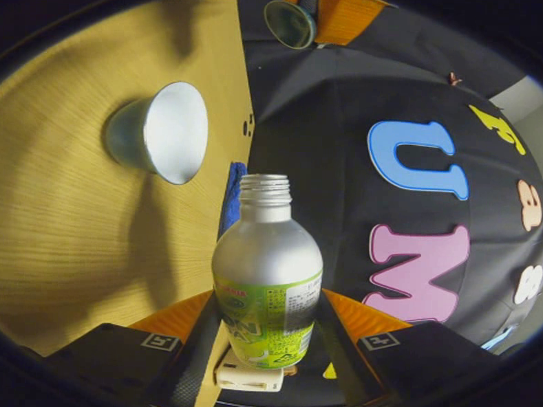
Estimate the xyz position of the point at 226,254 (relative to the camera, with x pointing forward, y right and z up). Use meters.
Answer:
(0.105, -0.023, -0.030)

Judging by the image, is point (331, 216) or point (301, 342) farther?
point (331, 216)

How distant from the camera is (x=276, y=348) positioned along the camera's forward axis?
0.102 meters

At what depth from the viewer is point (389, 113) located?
0.509 meters

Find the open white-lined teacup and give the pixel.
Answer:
(161,131)

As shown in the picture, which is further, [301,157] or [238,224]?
[301,157]

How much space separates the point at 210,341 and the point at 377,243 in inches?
18.72

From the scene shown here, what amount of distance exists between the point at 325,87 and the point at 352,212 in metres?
0.448

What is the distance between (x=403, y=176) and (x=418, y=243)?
0.209 m

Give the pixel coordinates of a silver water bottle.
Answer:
(267, 269)

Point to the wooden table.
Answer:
[47,234]

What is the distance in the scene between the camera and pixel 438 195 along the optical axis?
1.460ft

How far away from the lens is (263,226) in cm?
10.8

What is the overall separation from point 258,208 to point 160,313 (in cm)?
9.1

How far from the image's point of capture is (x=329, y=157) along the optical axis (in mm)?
554

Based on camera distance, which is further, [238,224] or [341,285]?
[341,285]

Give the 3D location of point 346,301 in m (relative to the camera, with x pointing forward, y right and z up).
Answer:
(0.114, 0.049, -0.071)

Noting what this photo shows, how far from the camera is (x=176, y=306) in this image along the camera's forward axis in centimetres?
10.4

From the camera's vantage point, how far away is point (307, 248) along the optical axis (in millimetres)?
109

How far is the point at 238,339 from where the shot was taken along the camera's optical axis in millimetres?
108
